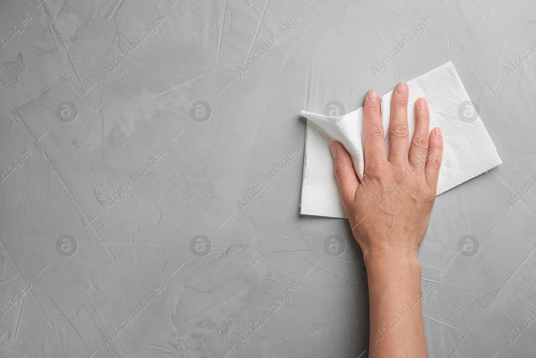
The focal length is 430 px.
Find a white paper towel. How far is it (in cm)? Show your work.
Pixel: (350, 132)
Edge pixels: (303, 169), (478, 116)
Size in the image = √((478 - 303)² + (169 - 116)²) = 183 px
Actual size ≈ 18.5 cm
Depth = focal length · actual size / size in the image = 430 · 18.5 / 183 = 43.5 cm
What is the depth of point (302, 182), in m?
0.443
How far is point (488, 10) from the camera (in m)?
0.455
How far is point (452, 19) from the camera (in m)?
0.453
